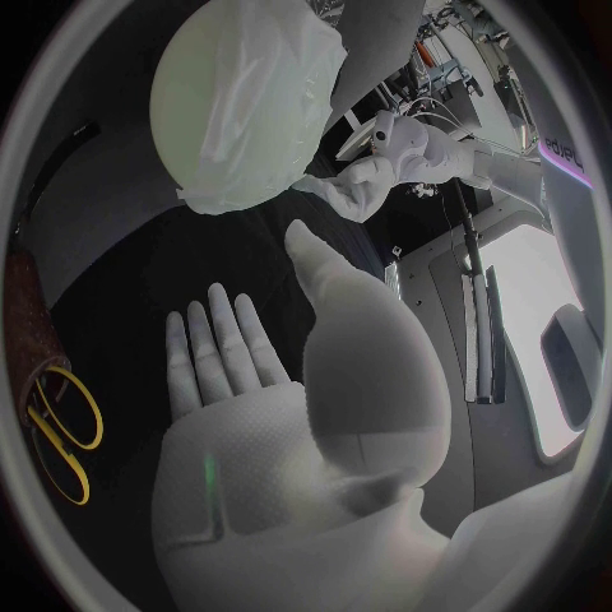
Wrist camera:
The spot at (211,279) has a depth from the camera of 0.61 metres.
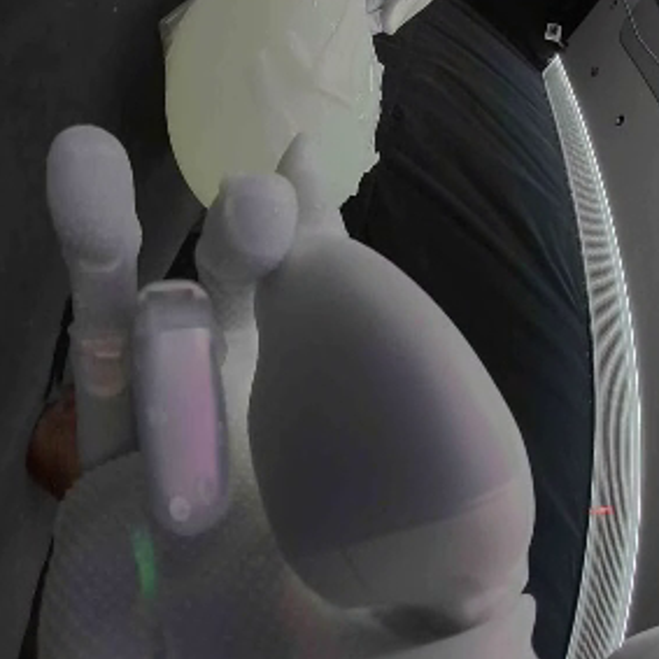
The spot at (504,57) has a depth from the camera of 1.74 metres.
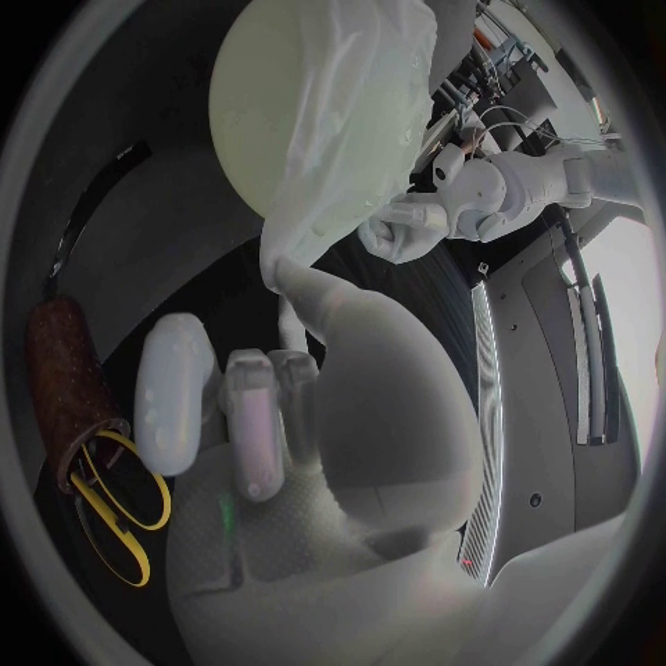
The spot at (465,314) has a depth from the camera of 1.74 metres.
